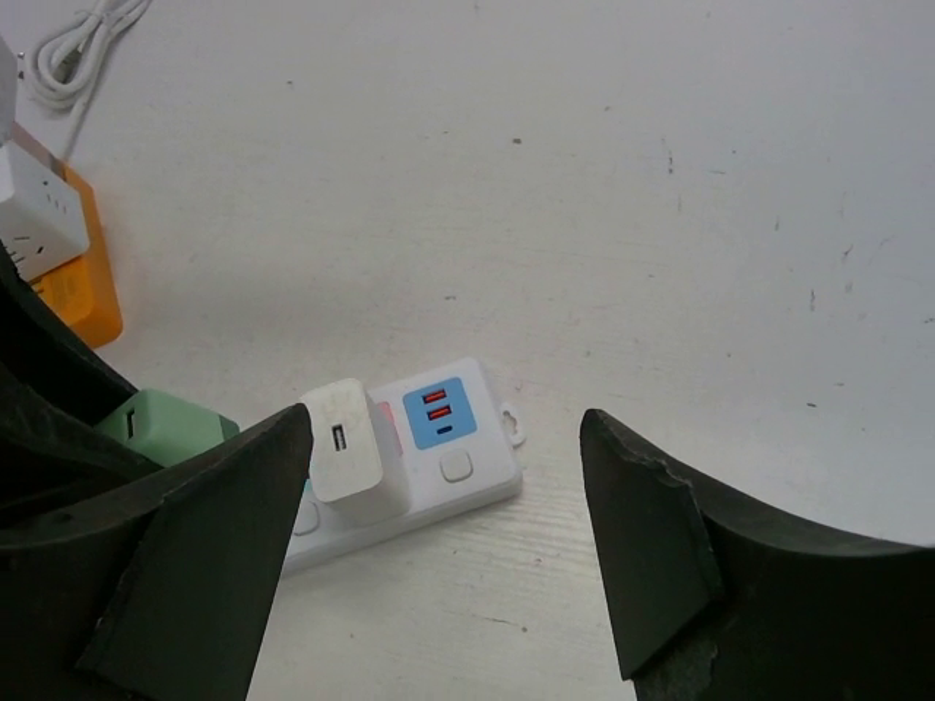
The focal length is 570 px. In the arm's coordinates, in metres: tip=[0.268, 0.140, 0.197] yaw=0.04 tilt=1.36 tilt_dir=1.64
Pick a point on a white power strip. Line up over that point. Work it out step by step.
White power strip: pixel (459, 460)
Spot straight below the gripper: (500, 540)
Offset right in the picture ≈ -0.018 m
Offset up in the picture ≈ 0.035 m
Picture right, in the arm's axes = (cos(yaw), sin(yaw)) = (cos(0.04), sin(0.04)) = (0.999, 0.040)
Picture up, in the arm's axes = (-sin(yaw), cos(yaw)) = (-0.040, 0.999)
Move = offset right × picture right + offset up × picture up = -0.018 × (0.999, 0.040) + 0.035 × (-0.040, 0.999) = (-0.019, 0.034) m
Target = tip + move = (0.268, 0.140) + (-0.019, 0.034) = (0.249, 0.174) m
Length of the move = √((-0.019)² + 0.034²) = 0.039 m
Already lined up (within 0.02 m)? 0.039 ≥ 0.02, so no
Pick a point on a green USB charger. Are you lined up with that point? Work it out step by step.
Green USB charger: pixel (157, 424)
Spot straight below the gripper: (500, 540)
Offset right in the picture ≈ -0.109 m
Offset up in the picture ≈ 0.016 m
Picture right, in the arm's axes = (cos(yaw), sin(yaw)) = (cos(0.04), sin(0.04)) = (0.999, 0.040)
Picture up, in the arm's axes = (-sin(yaw), cos(yaw)) = (-0.040, 0.999)
Move = offset right × picture right + offset up × picture up = -0.109 × (0.999, 0.040) + 0.016 × (-0.040, 0.999) = (-0.110, 0.012) m
Target = tip + move = (0.268, 0.140) + (-0.110, 0.012) = (0.158, 0.152) m
Length of the move = √((-0.110)² + 0.012²) = 0.111 m
Lined up (within 0.02 m)? 0.111 ≥ 0.02, so no
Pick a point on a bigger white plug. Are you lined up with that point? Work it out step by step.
Bigger white plug: pixel (358, 475)
Spot straight below the gripper: (500, 540)
Offset right in the picture ≈ -0.054 m
Offset up in the picture ≈ 0.013 m
Picture right, in the arm's axes = (cos(yaw), sin(yaw)) = (cos(0.04), sin(0.04)) = (0.999, 0.040)
Picture up, in the arm's axes = (-sin(yaw), cos(yaw)) = (-0.040, 0.999)
Move = offset right × picture right + offset up × picture up = -0.054 × (0.999, 0.040) + 0.013 × (-0.040, 0.999) = (-0.054, 0.011) m
Target = tip + move = (0.268, 0.140) + (-0.054, 0.011) = (0.214, 0.151) m
Length of the move = √((-0.054)² + 0.011²) = 0.055 m
Lined up (within 0.02 m)? 0.055 ≥ 0.02, so no
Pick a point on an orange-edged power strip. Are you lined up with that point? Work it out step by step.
Orange-edged power strip: pixel (79, 291)
Spot straight below the gripper: (500, 540)
Offset right in the picture ≈ -0.274 m
Offset up in the picture ≈ 0.155 m
Picture right, in the arm's axes = (cos(yaw), sin(yaw)) = (cos(0.04), sin(0.04)) = (0.999, 0.040)
Picture up, in the arm's axes = (-sin(yaw), cos(yaw)) = (-0.040, 0.999)
Move = offset right × picture right + offset up × picture up = -0.274 × (0.999, 0.040) + 0.155 × (-0.040, 0.999) = (-0.280, 0.144) m
Target = tip + move = (0.268, 0.140) + (-0.280, 0.144) = (-0.012, 0.284) m
Length of the move = √((-0.280)² + 0.144²) = 0.315 m
Lined up (within 0.02 m)? 0.315 ≥ 0.02, so no
